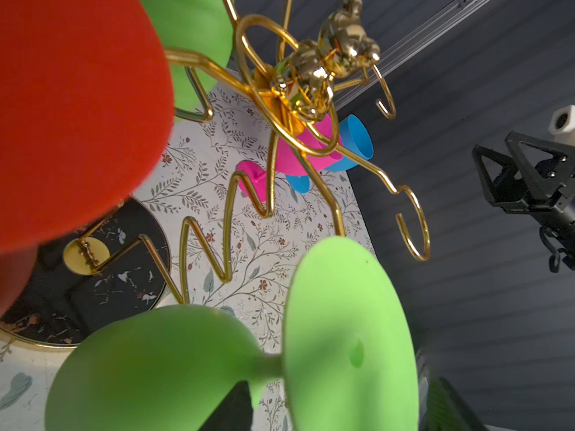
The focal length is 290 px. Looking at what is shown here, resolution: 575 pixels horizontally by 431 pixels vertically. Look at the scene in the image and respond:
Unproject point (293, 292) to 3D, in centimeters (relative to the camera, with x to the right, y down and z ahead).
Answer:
(0.2, 2.0, 8.0)

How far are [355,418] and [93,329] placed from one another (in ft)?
0.960

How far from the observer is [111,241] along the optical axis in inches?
13.27

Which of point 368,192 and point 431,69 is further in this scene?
point 368,192

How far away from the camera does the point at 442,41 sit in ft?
2.272

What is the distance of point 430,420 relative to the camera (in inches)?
3.22

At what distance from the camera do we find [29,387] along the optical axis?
276mm

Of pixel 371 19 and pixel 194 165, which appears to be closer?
pixel 194 165

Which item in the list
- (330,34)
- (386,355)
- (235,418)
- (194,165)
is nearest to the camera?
(235,418)

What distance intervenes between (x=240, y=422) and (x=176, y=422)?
2.15 inches

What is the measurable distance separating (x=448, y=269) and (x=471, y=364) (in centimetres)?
24.1

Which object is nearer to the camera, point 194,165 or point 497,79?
point 194,165

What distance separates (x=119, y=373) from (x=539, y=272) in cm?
78.1

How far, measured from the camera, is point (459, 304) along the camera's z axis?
69.4 cm

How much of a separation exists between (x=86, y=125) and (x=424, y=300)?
0.844m

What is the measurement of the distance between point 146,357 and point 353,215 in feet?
2.190

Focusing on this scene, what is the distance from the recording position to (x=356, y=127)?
1.828 ft

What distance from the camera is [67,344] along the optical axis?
0.929 feet

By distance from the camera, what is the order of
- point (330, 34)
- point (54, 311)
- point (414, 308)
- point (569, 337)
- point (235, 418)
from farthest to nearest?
point (414, 308)
point (569, 337)
point (54, 311)
point (330, 34)
point (235, 418)

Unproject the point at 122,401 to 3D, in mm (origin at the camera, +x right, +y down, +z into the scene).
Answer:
(-66, 72, 132)

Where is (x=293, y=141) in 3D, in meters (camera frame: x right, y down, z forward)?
(0.004, -0.030, 0.131)

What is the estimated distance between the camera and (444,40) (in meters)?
0.689

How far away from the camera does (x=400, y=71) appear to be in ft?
2.515
